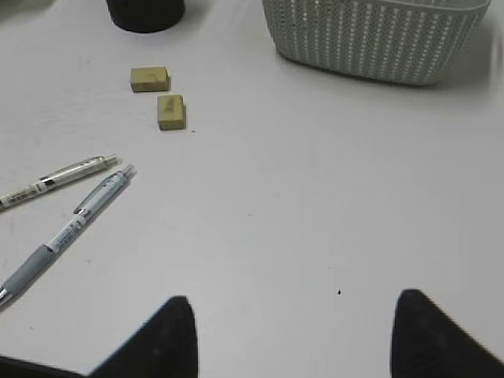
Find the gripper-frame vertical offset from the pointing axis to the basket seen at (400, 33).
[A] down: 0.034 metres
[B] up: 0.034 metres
B
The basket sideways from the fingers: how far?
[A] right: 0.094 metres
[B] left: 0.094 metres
A
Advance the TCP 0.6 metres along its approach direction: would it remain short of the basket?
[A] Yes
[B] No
B
